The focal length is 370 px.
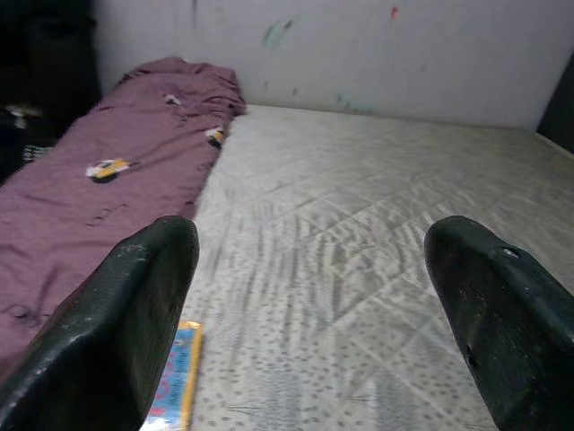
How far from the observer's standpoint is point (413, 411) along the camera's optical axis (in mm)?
466

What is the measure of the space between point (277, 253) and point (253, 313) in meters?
0.157

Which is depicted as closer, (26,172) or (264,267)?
(264,267)

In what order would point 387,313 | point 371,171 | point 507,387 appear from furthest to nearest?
point 371,171 > point 387,313 > point 507,387

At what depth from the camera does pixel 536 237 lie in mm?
839

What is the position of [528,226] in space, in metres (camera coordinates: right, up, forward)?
(0.579, -0.024, 0.878)

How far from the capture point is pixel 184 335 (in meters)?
0.505

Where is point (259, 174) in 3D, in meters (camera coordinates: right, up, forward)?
(-0.078, 0.111, 0.974)

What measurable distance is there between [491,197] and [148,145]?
939 mm

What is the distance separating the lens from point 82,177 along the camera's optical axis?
84.6cm

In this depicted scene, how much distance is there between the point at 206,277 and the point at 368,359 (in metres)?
0.298

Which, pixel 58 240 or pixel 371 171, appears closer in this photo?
pixel 58 240

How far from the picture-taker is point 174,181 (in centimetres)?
85.6

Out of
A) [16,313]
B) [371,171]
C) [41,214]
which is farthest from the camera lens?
[371,171]

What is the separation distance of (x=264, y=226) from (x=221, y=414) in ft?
1.313

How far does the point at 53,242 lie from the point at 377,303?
1.879ft

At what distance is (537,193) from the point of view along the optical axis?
1037 mm

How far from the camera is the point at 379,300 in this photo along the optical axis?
2.056 feet

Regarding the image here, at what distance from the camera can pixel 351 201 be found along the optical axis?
89.8 cm

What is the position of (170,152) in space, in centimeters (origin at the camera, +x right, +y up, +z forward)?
(-31.5, 17.1, 97.3)

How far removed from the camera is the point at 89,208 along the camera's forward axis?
743 millimetres

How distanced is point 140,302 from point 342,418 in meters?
0.460

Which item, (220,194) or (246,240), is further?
(220,194)
